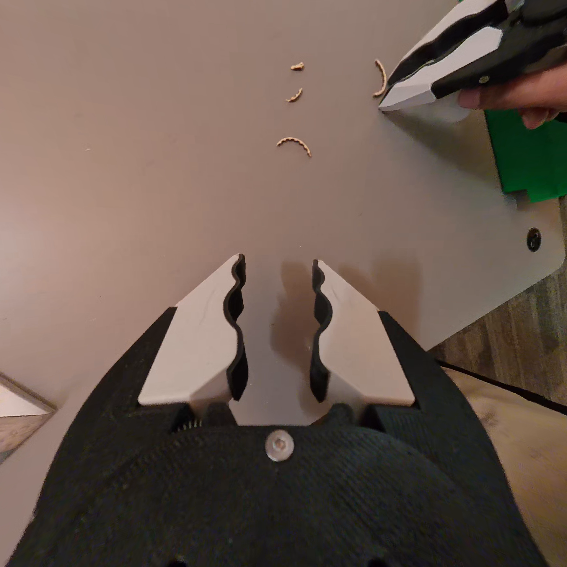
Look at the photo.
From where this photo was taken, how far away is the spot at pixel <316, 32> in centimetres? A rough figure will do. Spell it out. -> twenty-two centimetres
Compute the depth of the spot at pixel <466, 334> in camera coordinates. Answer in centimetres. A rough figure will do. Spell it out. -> one hundred thirty-six centimetres
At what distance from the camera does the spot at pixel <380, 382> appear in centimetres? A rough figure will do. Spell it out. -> seven centimetres
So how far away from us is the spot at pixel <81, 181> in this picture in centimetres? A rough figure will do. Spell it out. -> sixteen centimetres
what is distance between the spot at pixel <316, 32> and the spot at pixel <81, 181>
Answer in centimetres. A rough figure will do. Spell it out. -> twenty-four centimetres
